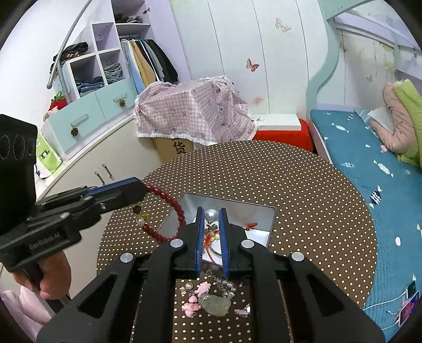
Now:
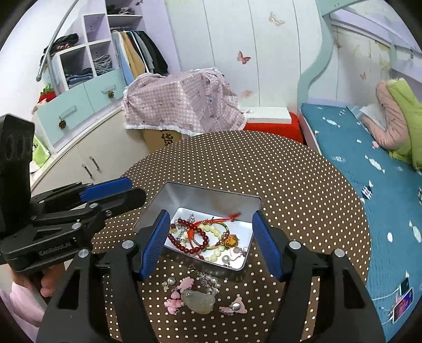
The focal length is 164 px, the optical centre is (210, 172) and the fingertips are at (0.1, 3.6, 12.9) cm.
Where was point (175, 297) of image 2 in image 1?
[193, 301]
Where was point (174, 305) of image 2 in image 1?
[192, 309]
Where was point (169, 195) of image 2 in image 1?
[188, 204]
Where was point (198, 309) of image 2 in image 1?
[215, 312]
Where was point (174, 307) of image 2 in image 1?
[191, 310]
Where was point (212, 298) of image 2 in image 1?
[228, 301]
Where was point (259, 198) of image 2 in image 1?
[272, 207]
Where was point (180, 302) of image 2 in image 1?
[198, 305]
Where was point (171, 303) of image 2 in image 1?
[188, 307]
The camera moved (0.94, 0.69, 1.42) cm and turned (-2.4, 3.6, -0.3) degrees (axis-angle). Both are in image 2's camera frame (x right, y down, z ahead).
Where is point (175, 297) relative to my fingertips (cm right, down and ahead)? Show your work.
Match in image 1: (193, 301)
Lens distortion: too large to triangulate
Depth by eye ~ 15.8 cm
Right of the camera ~ -4.4 cm
Down from the camera ~ 15.9 cm
Offset = (right, down, depth) - fingertips = (-4.4, 15.9, 15.8) - (0.1, 3.6, 12.9) = (-4.5, 12.3, 2.9) cm
Between the fingers? no
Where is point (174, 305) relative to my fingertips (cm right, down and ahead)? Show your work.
Match in image 1: (192, 309)
Lens distortion: too large to triangulate
Depth by eye ~ 14.5 cm
Right of the camera ~ -4.3 cm
Down from the camera ~ 16.3 cm
Offset = (right, down, depth) - fingertips = (-4.3, 16.3, 14.5) - (0.1, 3.6, 12.9) = (-4.4, 12.7, 1.6) cm
Between the fingers? no
